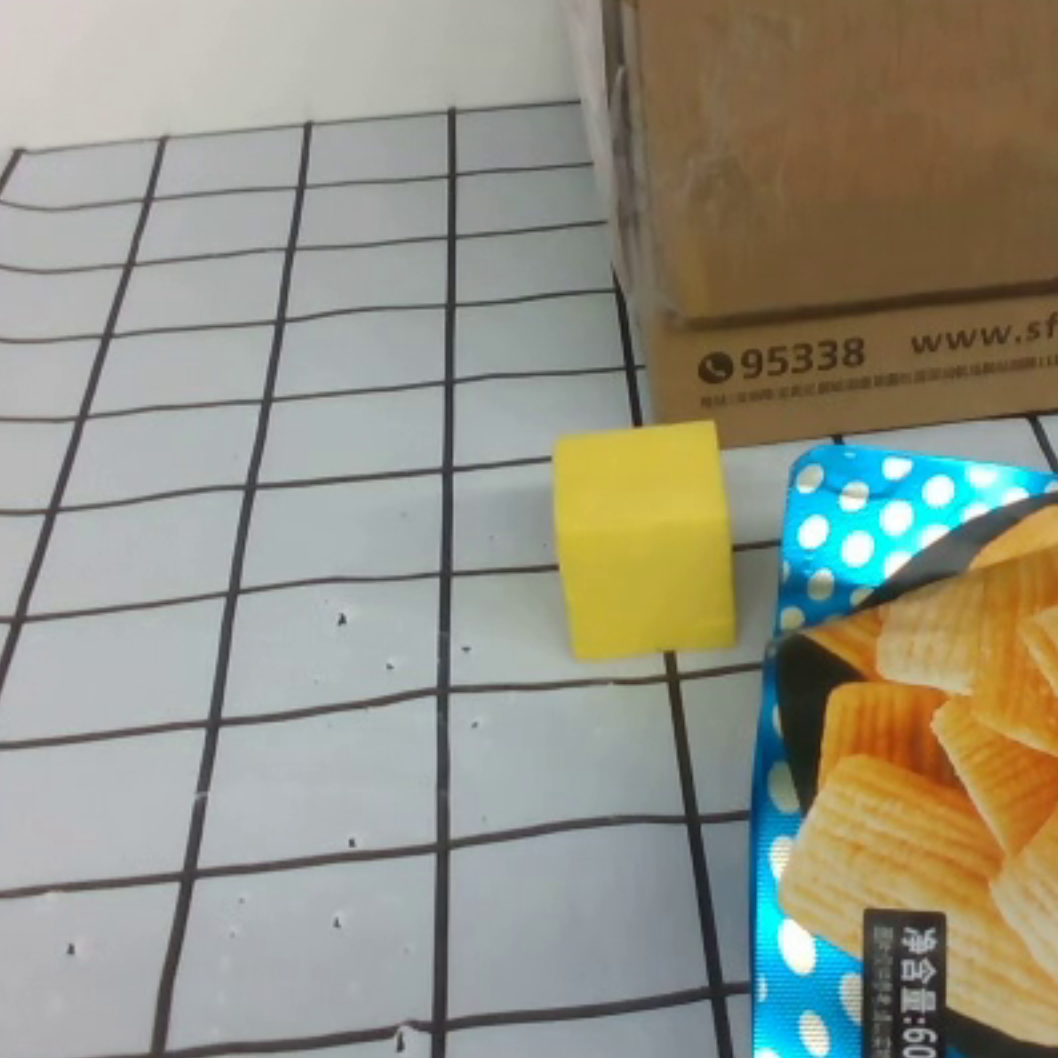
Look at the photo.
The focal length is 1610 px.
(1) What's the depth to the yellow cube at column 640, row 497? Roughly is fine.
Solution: Approx. 33 centimetres.
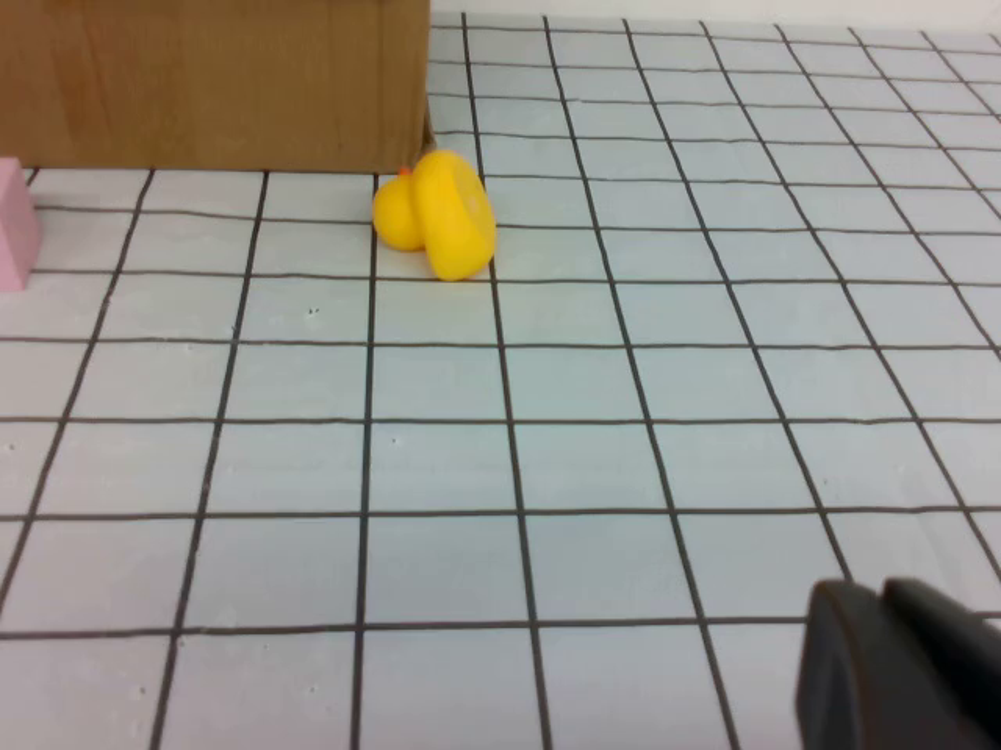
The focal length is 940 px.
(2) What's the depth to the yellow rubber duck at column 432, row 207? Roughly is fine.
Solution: Approx. 35 centimetres.
